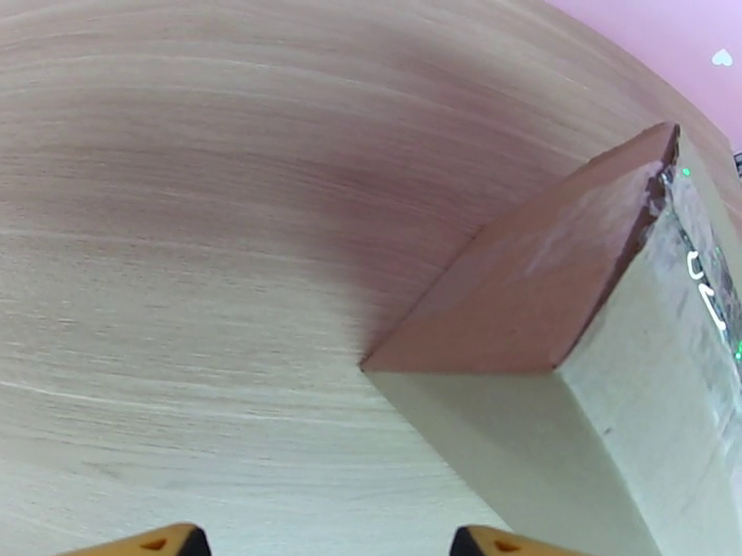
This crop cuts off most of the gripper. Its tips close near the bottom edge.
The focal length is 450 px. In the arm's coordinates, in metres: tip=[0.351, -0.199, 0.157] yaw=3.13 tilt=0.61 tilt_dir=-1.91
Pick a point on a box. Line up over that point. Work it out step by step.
Box: at (567, 366)
Where the gripper would land: (268, 443)
Offset right in the picture ~ 0.050 m
Offset up in the picture ~ 0.041 m
Picture right, in the arm's axes = (cos(yaw), sin(yaw)) = (cos(3.13), sin(3.13)) = (-1.000, 0.012)
Picture up, in the arm's axes = (-sin(yaw), cos(yaw)) = (-0.012, -1.000)
Move = offset right * picture right + offset up * picture up = 0.050 * (-1.000, 0.012) + 0.041 * (-0.012, -1.000) = (-0.050, -0.040) m
New position = tip + move = (0.351, -0.199) + (-0.050, -0.040) = (0.301, -0.239) m
Length of the move = sqrt((-0.050)**2 + (-0.040)**2) = 0.064 m
Lined up before moving (within 0.02 m)? 0.064 >= 0.02, so no
